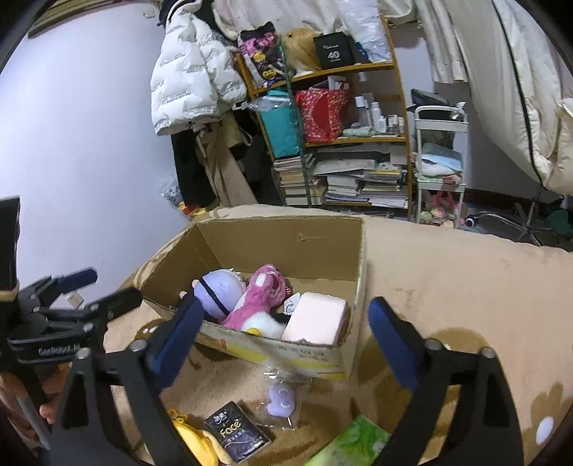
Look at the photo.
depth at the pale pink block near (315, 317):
8 in
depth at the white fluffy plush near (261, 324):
9 in
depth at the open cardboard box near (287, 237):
11 in
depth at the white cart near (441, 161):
25 in
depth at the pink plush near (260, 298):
10 in
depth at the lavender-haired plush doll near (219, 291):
11 in
